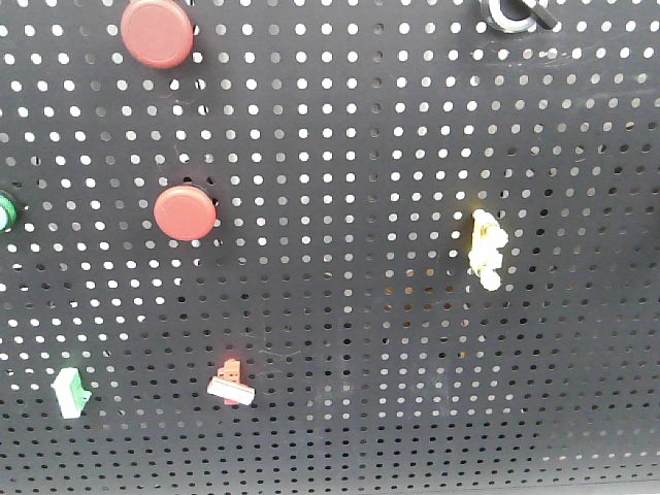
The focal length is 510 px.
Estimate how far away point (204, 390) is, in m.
0.427
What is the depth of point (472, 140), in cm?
34.4
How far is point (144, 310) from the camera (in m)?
0.387
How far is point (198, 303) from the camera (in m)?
0.387
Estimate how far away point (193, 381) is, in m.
0.420
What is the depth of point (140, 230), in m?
0.358
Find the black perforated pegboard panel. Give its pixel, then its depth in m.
(345, 153), 0.342 m
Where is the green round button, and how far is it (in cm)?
(8, 208), 33.2 cm
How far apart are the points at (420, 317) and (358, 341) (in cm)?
5.4
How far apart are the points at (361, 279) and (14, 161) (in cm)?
25.0
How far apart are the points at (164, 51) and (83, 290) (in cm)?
19.1
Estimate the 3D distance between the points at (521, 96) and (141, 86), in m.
0.244
